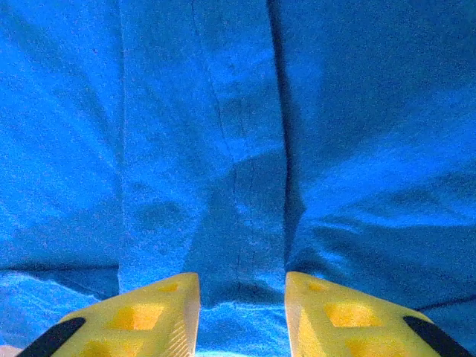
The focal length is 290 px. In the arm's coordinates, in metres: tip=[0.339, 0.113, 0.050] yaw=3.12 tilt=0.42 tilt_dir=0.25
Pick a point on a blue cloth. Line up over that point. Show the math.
Blue cloth: at (240, 143)
Spot straight below the gripper: (257, 254)
Offset right in the image ≈ -0.008 m
Offset up in the image ≈ 0.042 m
Image right, in the arm's axes = (cos(yaw), sin(yaw)) = (cos(3.12), sin(3.12)) = (-1.000, 0.022)
Image up, in the arm's axes = (-sin(yaw), cos(yaw)) = (-0.022, -1.000)
Move = offset right × image right + offset up × image up = -0.008 × (-1.000, 0.022) + 0.042 × (-0.022, -1.000) = (0.007, -0.042) m
New position = tip + move = (0.339, 0.113) + (0.007, -0.042) = (0.346, 0.071) m
Distance to move = √(0.007² + (-0.042)²) = 0.043 m
Lined up already (within 0.02 m)? 0.043 ≥ 0.02, so no
